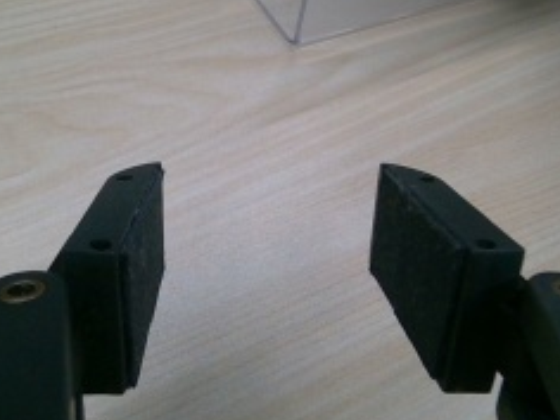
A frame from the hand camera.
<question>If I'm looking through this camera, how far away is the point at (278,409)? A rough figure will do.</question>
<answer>0.13 m</answer>
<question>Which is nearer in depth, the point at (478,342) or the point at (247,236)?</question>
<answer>the point at (478,342)</answer>
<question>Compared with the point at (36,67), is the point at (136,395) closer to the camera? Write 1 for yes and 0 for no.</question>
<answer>1</answer>
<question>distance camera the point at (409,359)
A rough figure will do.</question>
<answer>0.14 m</answer>
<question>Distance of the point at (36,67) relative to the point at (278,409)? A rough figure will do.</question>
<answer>0.14 m</answer>
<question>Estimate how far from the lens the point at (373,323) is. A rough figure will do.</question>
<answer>0.15 m</answer>
